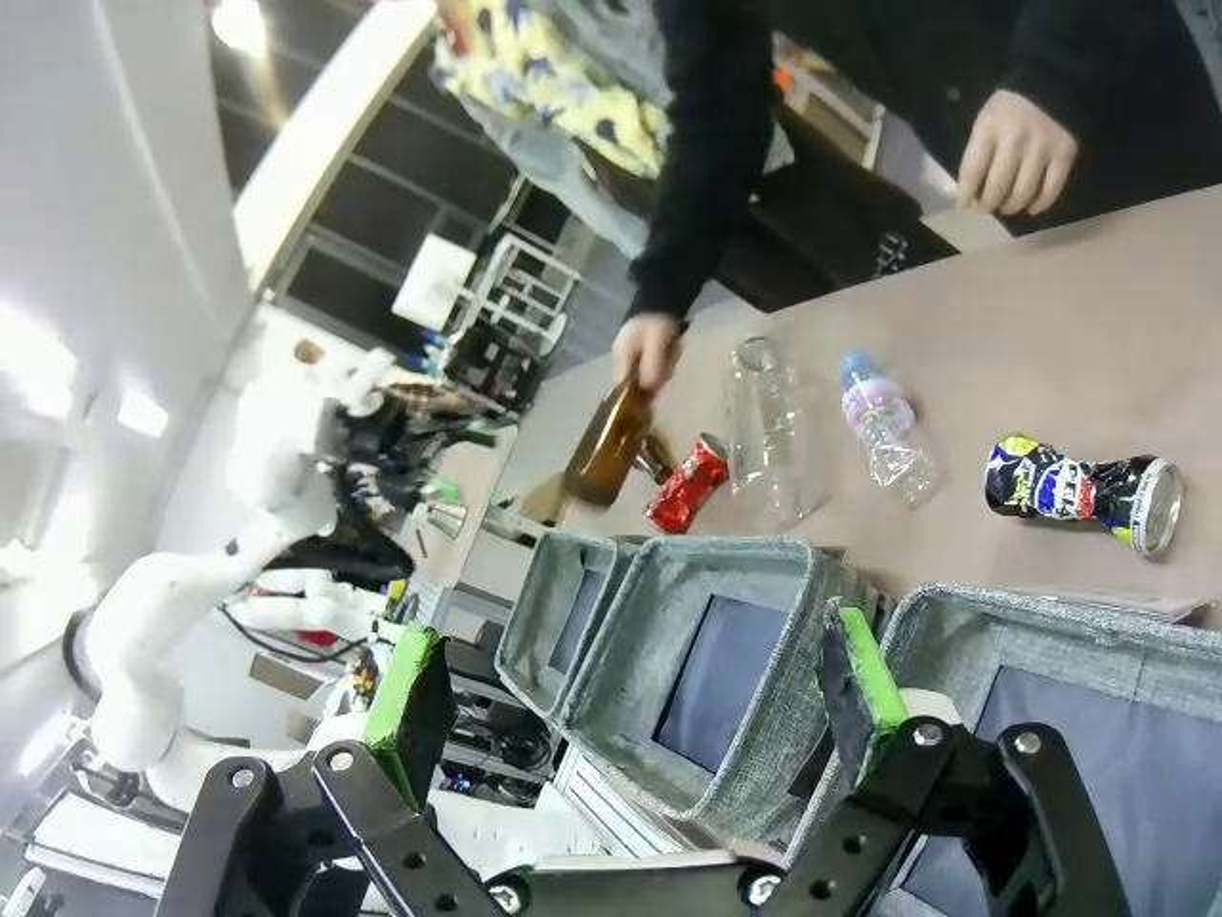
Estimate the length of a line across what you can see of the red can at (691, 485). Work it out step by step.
Real span ≈ 12.4 cm
Edge pixels: (660, 527), (722, 445)
Apparent span = √((722 − 660)² + (527 − 445)²) = 103 px
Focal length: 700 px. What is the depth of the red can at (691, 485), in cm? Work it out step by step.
Depth = focal length × real span / apparent span = 700 × 12.4 / 103 = 84.3 cm
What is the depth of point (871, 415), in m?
0.54
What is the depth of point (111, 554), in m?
3.69
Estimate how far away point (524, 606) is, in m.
1.02
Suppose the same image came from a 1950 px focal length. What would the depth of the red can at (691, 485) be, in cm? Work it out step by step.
Depth = focal length × real span / apparent span = 1950 × 12.4 / 103 = 234.8 cm
